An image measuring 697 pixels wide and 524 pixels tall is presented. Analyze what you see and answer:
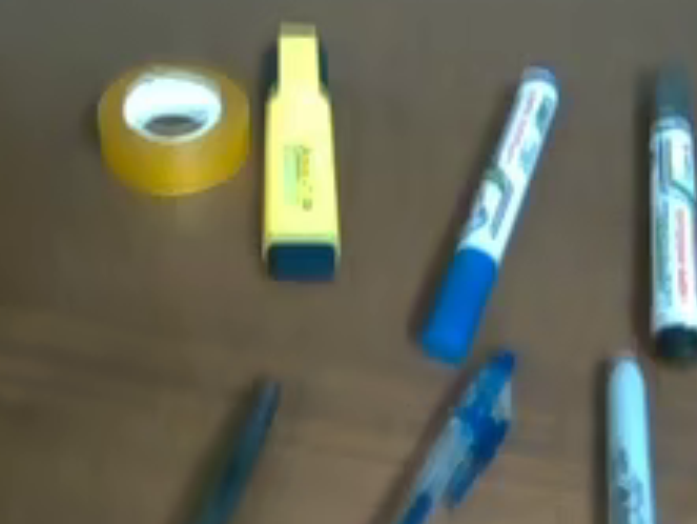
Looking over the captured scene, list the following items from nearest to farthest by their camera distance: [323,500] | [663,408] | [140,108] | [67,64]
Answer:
[323,500]
[663,408]
[140,108]
[67,64]

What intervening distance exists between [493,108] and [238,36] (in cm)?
11.3

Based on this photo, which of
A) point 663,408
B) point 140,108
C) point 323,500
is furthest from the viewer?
point 140,108

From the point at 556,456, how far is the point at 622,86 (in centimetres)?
17.7

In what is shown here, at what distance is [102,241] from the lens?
0.356m

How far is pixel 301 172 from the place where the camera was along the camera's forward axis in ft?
1.200

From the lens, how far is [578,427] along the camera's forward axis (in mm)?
326

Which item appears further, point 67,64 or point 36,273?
point 67,64

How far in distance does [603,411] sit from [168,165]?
0.551 feet

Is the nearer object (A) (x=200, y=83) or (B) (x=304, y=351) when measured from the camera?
(B) (x=304, y=351)

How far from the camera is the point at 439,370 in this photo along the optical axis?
0.335m

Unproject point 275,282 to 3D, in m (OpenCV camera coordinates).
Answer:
(-0.025, 0.007, 0.352)

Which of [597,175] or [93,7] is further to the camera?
[93,7]

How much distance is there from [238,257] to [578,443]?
0.126 metres

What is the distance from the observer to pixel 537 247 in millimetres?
371

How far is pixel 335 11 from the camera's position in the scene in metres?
0.449

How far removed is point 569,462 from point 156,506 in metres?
0.123

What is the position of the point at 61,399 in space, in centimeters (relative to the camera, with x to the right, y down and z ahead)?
(-8.9, 4.2, 31.6)

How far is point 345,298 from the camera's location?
1.149 ft

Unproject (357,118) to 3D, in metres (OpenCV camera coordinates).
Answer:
(0.003, -0.057, 0.407)

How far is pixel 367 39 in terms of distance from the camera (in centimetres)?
43.7

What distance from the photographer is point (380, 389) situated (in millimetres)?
329

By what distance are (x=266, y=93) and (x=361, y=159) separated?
0.052 m
